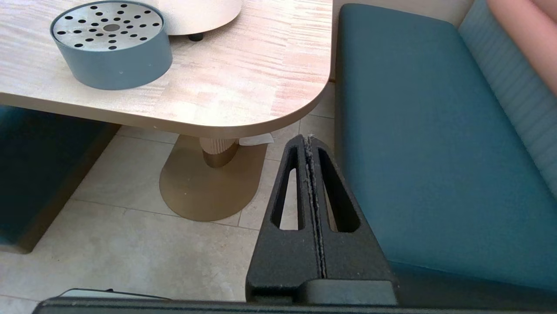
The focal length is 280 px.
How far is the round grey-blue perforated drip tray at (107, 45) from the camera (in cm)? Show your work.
Actual size ≈ 11.0 cm
Endpoints: (63, 56), (164, 32)
Size in the image = √((164 - 63)² + (56 - 32)²) = 104 px
Depth = focal length · actual size / size in the image = 280 · 11.0 / 104 = 29.6 cm
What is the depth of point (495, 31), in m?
1.023
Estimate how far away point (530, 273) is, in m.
0.577
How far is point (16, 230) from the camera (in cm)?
80.5
